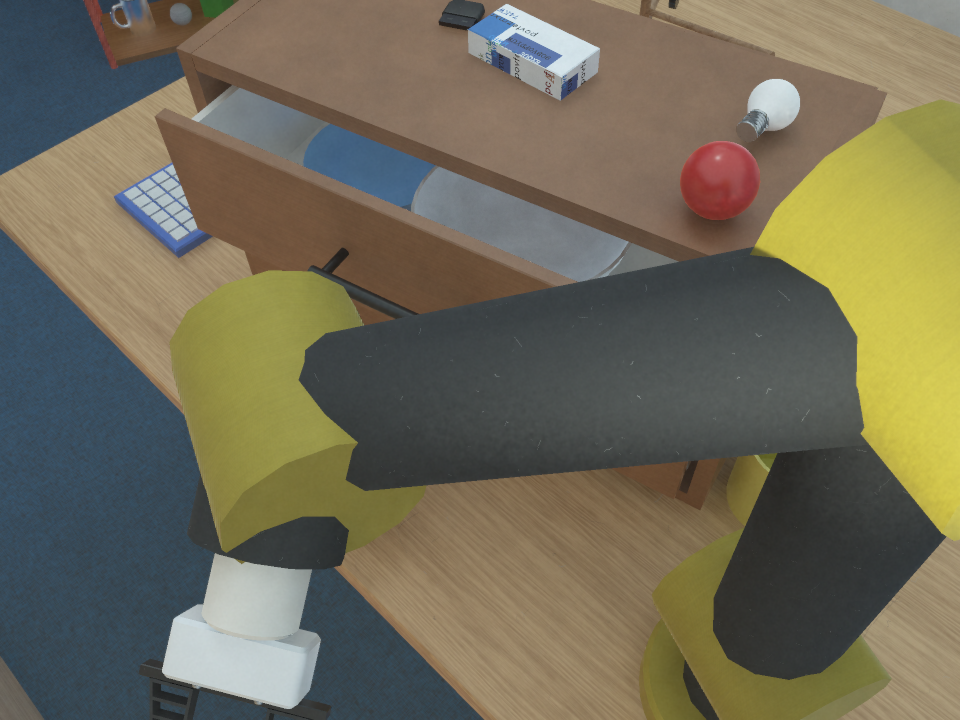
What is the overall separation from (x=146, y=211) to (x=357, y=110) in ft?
1.507

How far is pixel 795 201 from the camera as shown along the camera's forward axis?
325 millimetres

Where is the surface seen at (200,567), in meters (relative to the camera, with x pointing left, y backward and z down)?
(0.472, -1.507, 0.351)

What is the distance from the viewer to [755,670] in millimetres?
552

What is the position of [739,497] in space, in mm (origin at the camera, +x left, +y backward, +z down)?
(-226, -778, 120)

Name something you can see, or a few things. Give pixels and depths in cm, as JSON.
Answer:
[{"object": "plug", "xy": [462, 14], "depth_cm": 73.1}, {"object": "ball", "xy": [720, 180], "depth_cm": 55.6}]

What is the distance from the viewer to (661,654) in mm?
692

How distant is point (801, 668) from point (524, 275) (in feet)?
0.970

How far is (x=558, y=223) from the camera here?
0.787 meters

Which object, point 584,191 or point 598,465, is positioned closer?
point 598,465

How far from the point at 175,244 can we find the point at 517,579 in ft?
1.775

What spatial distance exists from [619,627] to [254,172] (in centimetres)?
46.9

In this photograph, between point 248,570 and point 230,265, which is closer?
point 248,570

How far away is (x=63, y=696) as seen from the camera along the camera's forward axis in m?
1.385

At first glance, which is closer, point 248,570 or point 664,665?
point 248,570

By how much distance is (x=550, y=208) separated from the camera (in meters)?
0.623

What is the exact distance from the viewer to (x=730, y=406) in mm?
333

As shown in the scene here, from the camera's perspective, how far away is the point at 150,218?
3.357 ft
